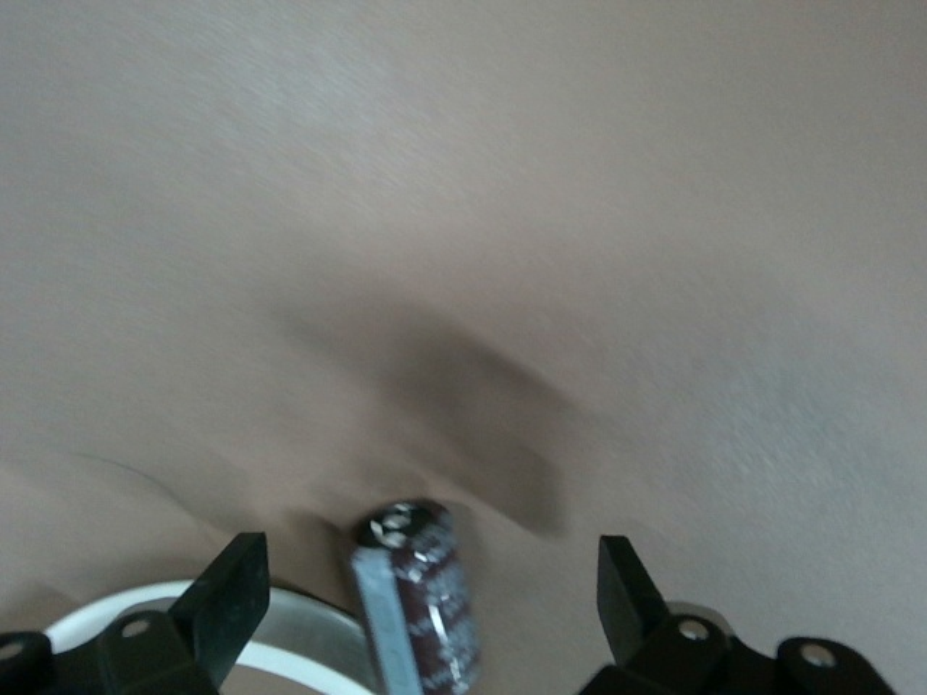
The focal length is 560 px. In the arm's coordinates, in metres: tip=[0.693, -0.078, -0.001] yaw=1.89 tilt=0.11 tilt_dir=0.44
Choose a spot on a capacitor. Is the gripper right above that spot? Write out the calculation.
Capacitor: pixel (407, 568)
Where the gripper would land: (432, 565)
Error right in the image: about -0.005 m
Error up in the image: about 0.014 m
Image right, in the arm's axes = (cos(yaw), sin(yaw)) = (cos(1.89), sin(1.89)) = (-0.314, 0.949)
Image up, in the arm's axes = (-sin(yaw), cos(yaw)) = (-0.949, -0.314)
Move = error right * image right + error up * image up = -0.005 * (-0.314, 0.949) + 0.014 * (-0.949, -0.314) = (-0.012, -0.009) m
Target = tip + move = (0.693, -0.078) + (-0.012, -0.009) = (0.681, -0.087) m
Length of the move = sqrt((-0.012)^2 + (-0.009)^2) = 0.015 m
Lined up (within 0.02 m)? 0.015 < 0.02, so yes
